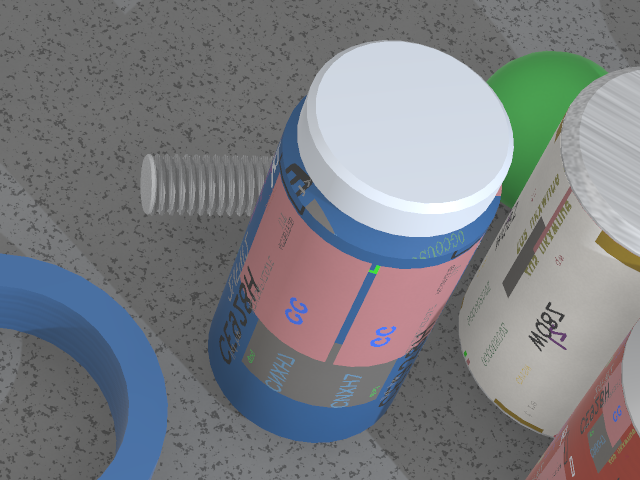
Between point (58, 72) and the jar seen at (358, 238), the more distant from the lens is point (58, 72).
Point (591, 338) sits 61cm from the camera.
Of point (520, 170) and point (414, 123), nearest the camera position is point (414, 123).
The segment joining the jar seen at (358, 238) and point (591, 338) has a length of 10cm.
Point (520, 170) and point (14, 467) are 19cm apart.
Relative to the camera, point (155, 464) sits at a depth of 59cm.
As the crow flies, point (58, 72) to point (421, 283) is 19cm.
